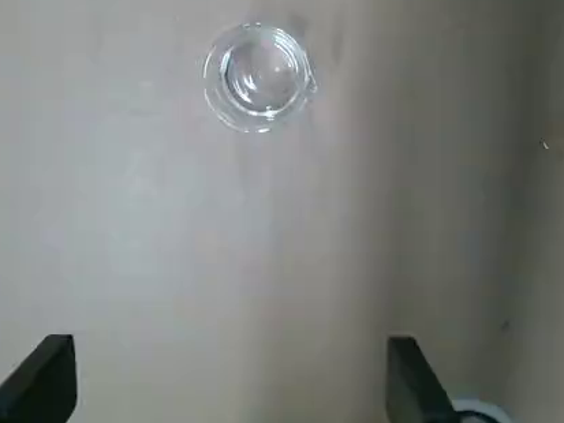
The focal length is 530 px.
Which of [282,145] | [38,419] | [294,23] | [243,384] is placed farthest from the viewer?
[243,384]

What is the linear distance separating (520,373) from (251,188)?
1.300 feet

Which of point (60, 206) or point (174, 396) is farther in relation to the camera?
point (174, 396)

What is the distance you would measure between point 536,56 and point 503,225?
0.616 ft

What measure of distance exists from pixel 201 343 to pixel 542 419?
0.431m

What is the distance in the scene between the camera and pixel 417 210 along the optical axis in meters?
0.602

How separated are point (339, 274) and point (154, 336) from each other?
0.233 m

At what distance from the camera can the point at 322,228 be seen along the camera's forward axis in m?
0.607

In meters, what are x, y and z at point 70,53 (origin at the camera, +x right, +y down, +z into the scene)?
(-0.227, -0.169, 0.548)

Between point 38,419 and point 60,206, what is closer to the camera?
point 38,419

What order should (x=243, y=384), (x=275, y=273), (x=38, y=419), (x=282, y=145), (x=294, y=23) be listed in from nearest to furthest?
(x=38, y=419)
(x=294, y=23)
(x=282, y=145)
(x=275, y=273)
(x=243, y=384)

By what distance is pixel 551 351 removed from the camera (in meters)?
0.654

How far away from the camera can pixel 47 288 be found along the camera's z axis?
626 millimetres

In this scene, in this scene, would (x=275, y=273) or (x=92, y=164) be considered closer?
(x=92, y=164)

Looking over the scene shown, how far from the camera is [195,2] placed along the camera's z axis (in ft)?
1.753

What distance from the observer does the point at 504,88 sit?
0.564 metres

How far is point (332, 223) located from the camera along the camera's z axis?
1.986 ft

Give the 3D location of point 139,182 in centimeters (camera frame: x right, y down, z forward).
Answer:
(-16.0, -3.3, 58.9)

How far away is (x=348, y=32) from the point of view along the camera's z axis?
21.47 inches

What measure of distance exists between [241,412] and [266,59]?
43.1 cm

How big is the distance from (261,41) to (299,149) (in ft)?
0.403

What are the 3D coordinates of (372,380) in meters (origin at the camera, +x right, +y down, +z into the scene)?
(0.109, 0.204, 0.663)

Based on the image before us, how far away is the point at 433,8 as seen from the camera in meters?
0.539
